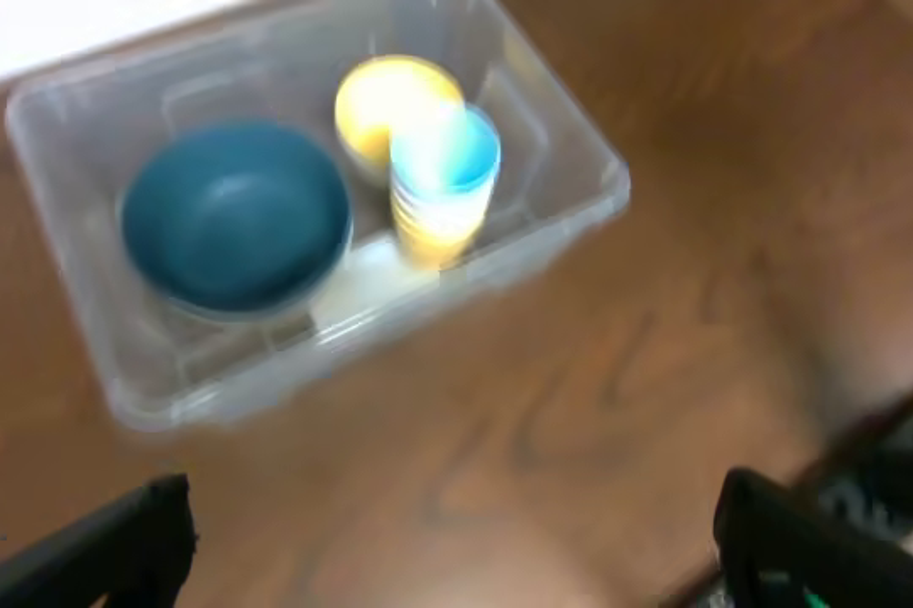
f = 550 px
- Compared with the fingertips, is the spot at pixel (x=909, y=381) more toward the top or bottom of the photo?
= top
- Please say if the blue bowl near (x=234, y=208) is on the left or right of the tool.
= left
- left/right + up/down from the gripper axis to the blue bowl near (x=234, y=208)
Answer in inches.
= left by 7.0, then down by 2.4
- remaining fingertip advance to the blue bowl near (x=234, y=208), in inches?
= 15.2
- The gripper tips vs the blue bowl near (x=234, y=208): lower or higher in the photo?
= lower
